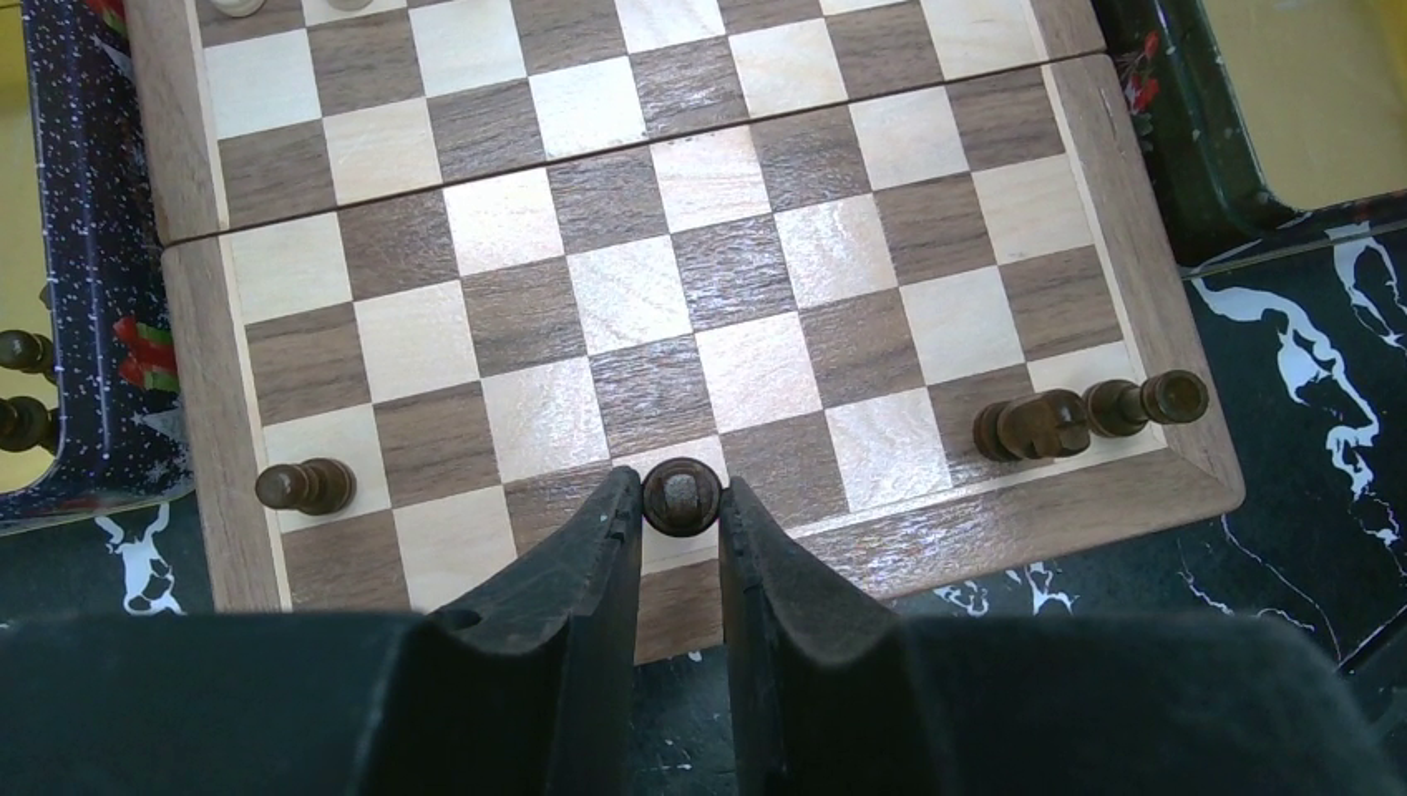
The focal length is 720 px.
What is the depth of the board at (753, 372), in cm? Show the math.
Physical size ≈ 28.4 cm
Edges: (200, 484), (1179, 287)
Apparent size = √((1179 - 200)² + (484 - 287)²) = 999 px
Depth = focal length × physical size / apparent size = 720 × 28.4 / 999 = 20.5 cm
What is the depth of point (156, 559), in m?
0.215
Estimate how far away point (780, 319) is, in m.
0.205
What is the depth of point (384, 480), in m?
0.196
